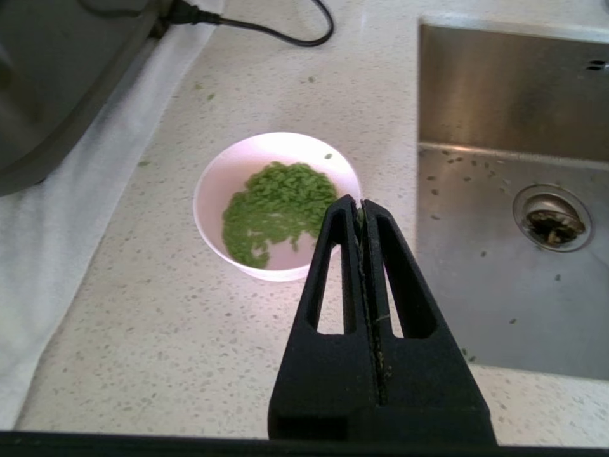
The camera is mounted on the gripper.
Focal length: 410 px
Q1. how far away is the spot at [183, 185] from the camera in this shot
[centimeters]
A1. 36.0 cm

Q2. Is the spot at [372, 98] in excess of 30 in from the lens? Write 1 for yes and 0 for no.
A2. 0

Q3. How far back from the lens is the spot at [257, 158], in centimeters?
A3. 32.8 cm

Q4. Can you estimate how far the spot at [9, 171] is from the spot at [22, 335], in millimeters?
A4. 117 mm

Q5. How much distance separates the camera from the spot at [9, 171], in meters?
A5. 0.275 m

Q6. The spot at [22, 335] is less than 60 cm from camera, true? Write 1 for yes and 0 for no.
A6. 1

